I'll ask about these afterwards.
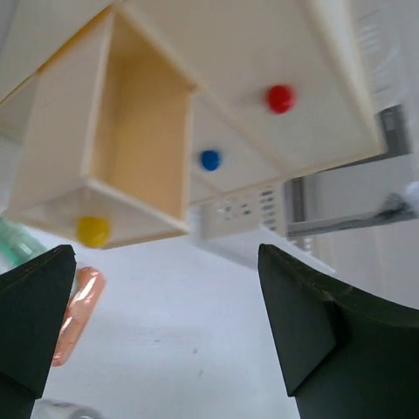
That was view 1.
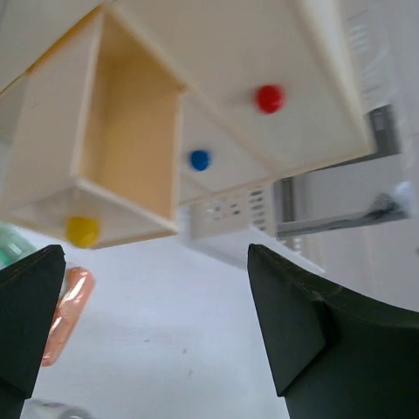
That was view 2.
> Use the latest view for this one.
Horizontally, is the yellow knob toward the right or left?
left
